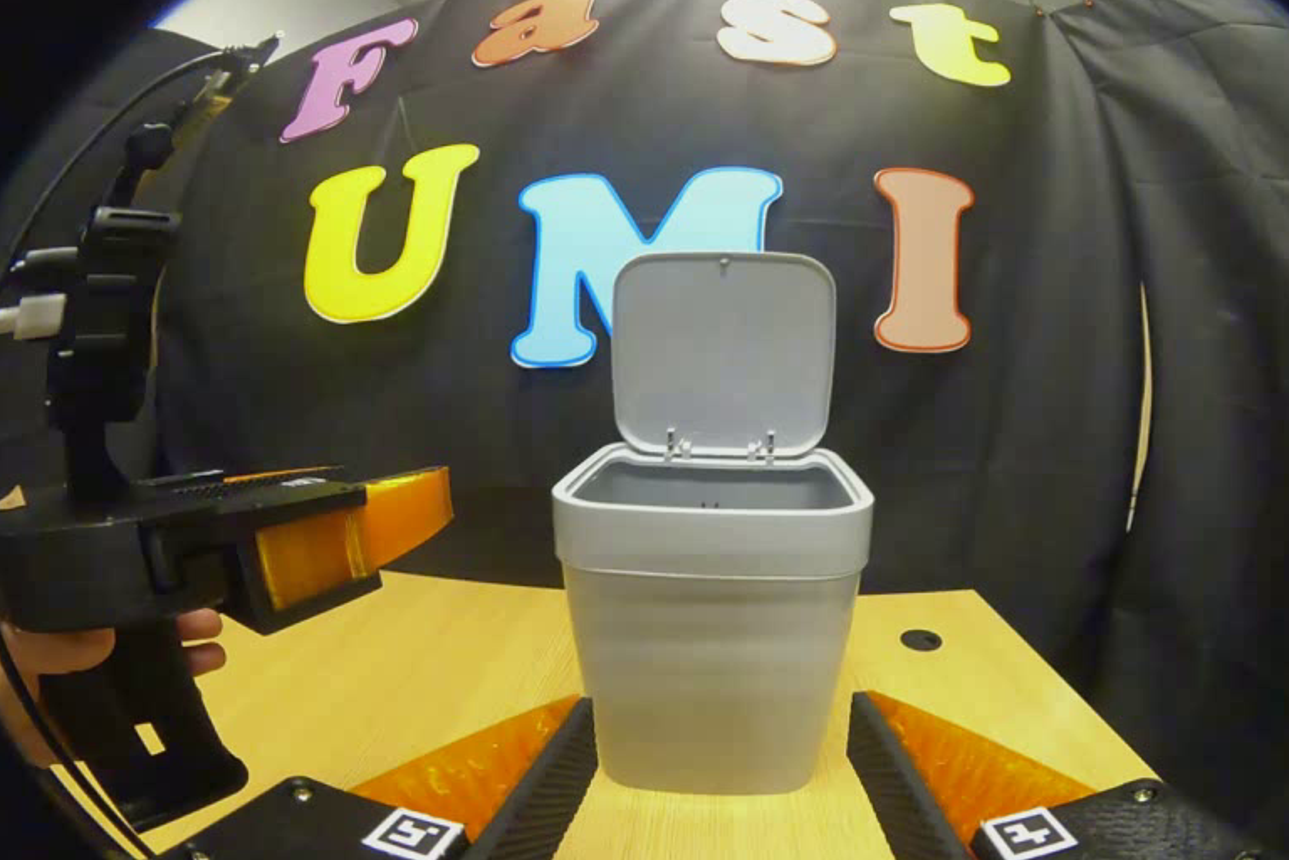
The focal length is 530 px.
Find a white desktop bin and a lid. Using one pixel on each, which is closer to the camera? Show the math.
White desktop bin: pixel (715, 538), depth ≈ 28.0 cm
Lid: pixel (724, 311), depth ≈ 41.2 cm
Comparison: 28.0 < 41.2
Closer to the camera: white desktop bin
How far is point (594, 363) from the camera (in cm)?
62.4
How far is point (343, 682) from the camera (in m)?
0.414
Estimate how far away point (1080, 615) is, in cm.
71.0
